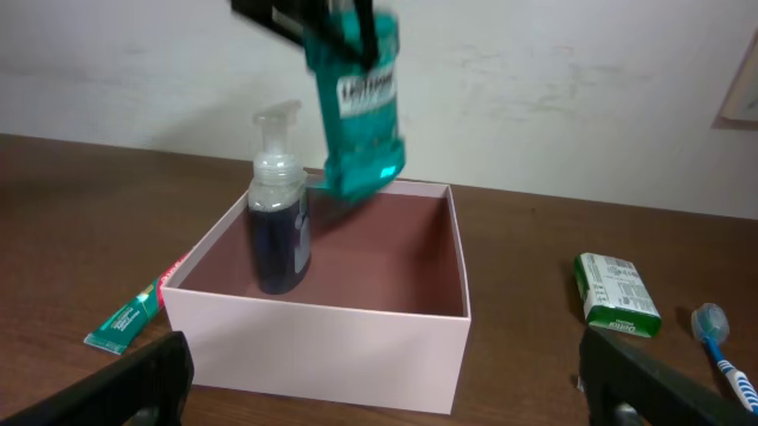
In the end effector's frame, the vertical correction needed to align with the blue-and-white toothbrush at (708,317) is 15.4 centimeters down.
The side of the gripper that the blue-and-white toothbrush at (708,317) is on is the right.
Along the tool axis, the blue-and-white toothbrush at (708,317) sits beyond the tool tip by 19.7 centimeters.
